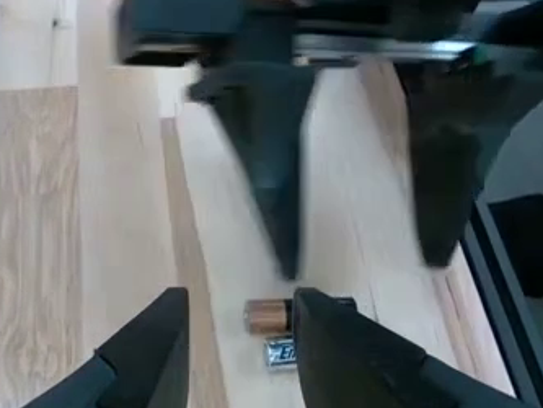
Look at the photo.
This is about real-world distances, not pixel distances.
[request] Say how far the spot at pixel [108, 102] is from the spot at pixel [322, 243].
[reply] 138 mm
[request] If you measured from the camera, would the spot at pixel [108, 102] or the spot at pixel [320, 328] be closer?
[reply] The spot at pixel [320, 328]
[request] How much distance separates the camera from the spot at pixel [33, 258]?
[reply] 234 mm
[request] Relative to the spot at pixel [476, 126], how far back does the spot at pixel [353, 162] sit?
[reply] 91 mm
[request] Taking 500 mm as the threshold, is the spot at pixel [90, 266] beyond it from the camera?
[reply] No
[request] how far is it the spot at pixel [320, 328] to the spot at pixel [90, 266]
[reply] 176 mm
